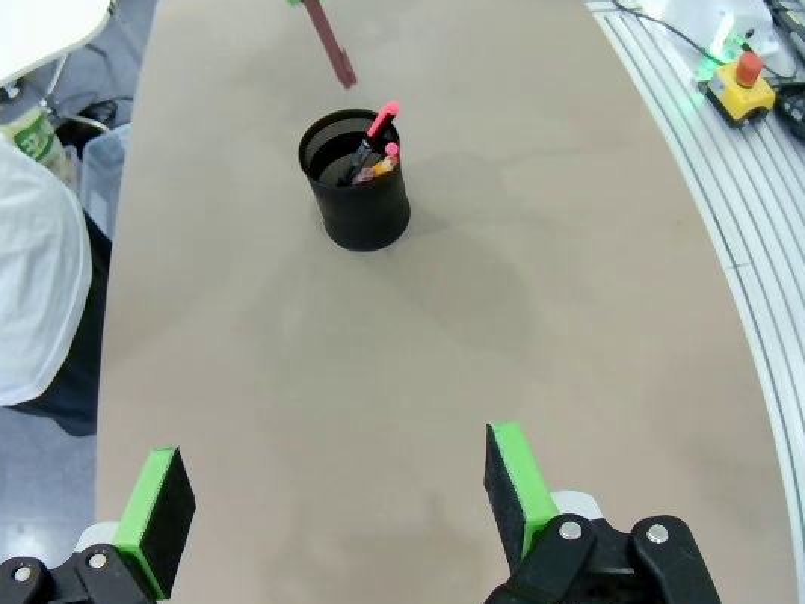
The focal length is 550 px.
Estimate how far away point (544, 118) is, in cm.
51.6
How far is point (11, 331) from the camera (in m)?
0.581
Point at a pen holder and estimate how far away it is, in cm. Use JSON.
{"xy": [364, 215], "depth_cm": 44.3}
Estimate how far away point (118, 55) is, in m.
2.333
